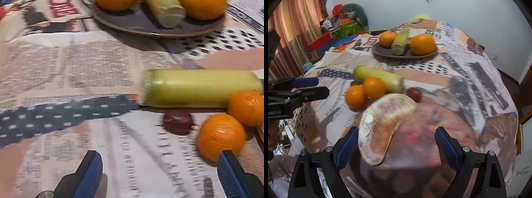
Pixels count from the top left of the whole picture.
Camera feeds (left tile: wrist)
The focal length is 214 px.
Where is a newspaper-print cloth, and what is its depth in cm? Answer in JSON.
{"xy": [77, 69], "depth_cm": 19.9}
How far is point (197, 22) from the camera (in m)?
0.273
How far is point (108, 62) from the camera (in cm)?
21.1
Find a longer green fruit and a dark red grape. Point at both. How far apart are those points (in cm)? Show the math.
Longer green fruit: at (200, 88), depth ≈ 17.6 cm
Dark red grape: at (178, 121), depth ≈ 16.7 cm
Offset across the image ≈ 3.3 cm
Depth offset = 17.6 - 16.7 = 0.9 cm
Distance = √(offset across the image² + depth offset²) = √(3.3² + 0.9²) = 3.4 cm
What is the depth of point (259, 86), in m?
0.183
